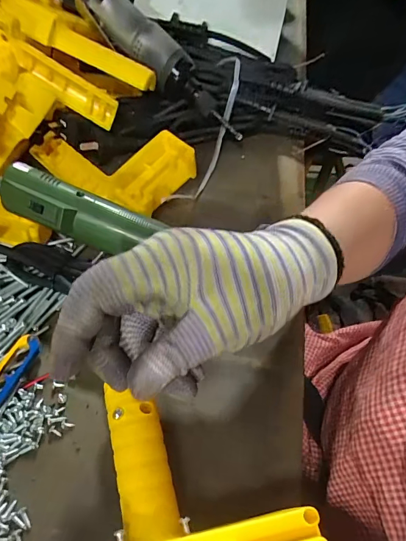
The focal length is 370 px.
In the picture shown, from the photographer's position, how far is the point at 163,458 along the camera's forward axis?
0.197 metres

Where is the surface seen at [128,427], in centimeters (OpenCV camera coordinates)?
(-4.5, 9.5, 20.1)

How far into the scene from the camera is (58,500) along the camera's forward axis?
20.5cm

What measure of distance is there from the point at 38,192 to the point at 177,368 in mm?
188

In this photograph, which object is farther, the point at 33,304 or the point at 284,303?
the point at 33,304

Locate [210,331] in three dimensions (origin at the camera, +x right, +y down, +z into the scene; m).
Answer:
(0.002, 0.034, 0.190)

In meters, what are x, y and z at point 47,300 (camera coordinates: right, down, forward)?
(-0.136, 0.029, 0.307)

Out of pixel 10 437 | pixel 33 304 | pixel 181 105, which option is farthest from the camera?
pixel 181 105

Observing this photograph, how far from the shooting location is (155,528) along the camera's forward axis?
169 mm

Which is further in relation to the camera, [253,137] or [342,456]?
[253,137]

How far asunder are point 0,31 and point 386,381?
0.434 meters

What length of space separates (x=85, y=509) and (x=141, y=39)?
0.435 metres

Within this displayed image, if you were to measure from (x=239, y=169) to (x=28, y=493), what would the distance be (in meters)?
0.377

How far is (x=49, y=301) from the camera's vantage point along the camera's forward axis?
12.08 inches

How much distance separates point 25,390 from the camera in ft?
0.828

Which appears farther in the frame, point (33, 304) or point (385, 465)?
point (33, 304)

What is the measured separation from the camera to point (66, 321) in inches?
6.62

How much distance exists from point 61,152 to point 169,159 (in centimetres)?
11.1

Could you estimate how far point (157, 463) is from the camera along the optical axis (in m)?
0.192

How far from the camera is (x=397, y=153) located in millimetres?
303

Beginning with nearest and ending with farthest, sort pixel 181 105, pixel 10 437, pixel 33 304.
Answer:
pixel 10 437
pixel 33 304
pixel 181 105

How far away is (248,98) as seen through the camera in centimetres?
47.0

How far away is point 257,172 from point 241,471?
0.322 meters
